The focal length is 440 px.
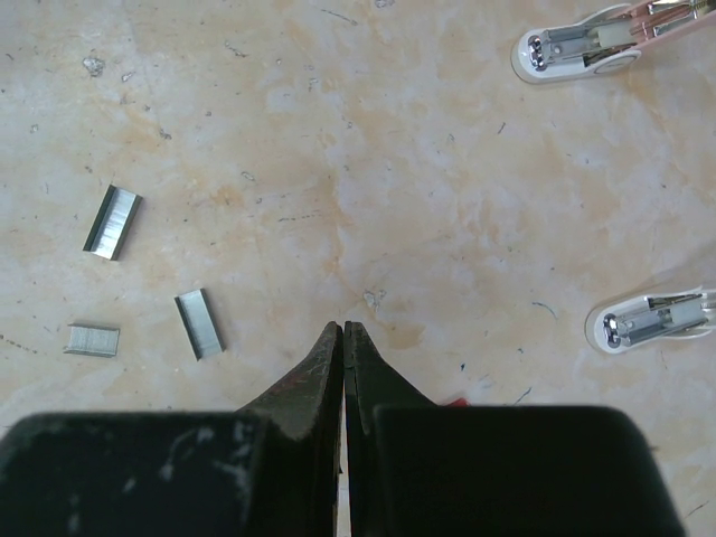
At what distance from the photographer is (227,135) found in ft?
0.697

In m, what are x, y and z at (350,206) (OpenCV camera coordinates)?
(-0.004, -0.034, 0.224)

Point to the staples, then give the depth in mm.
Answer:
(199, 324), 210 mm

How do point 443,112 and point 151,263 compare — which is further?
point 443,112

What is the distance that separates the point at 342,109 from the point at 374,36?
0.043 meters

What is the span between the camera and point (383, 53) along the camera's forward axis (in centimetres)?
22.7

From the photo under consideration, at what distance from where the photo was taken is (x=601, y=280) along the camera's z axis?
0.253 m

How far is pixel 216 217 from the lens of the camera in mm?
211

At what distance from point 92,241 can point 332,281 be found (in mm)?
113

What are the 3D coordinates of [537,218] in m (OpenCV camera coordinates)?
(0.101, -0.030, 0.245)

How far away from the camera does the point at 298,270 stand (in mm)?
219

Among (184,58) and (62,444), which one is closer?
(62,444)

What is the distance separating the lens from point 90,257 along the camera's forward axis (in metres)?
0.201

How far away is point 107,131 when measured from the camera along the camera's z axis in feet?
0.662

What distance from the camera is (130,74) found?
0.669 ft

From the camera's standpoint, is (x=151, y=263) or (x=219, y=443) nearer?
(x=219, y=443)

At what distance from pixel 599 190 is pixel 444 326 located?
0.401 ft

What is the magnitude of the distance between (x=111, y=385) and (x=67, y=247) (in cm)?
6.6
